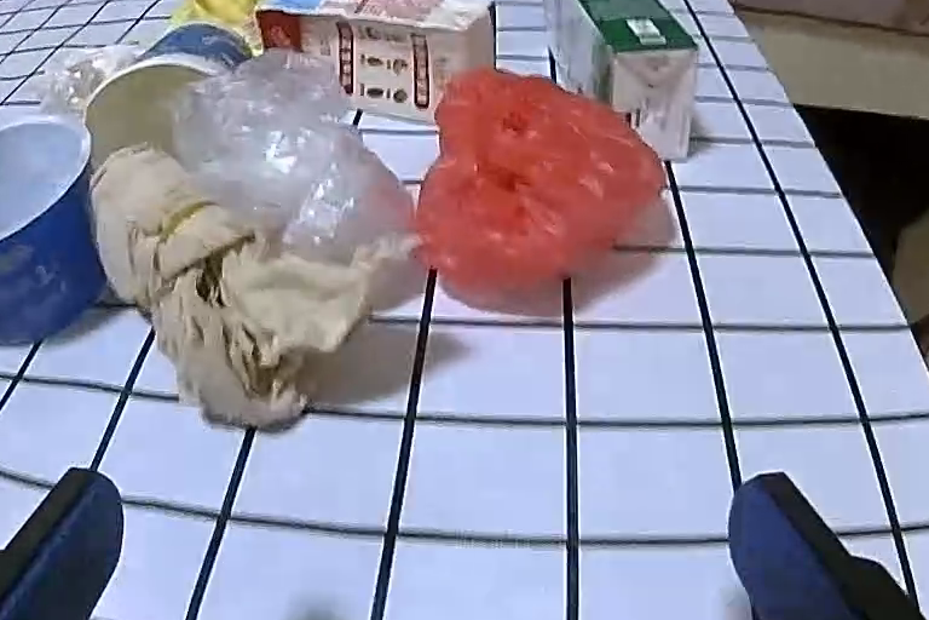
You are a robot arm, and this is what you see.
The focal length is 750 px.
The depth of the blue cup at pixel (36,285) is 0.224 metres.
A gripper closing on the red bag at pixel (540,176) needs an opening of about 0.068 metres.
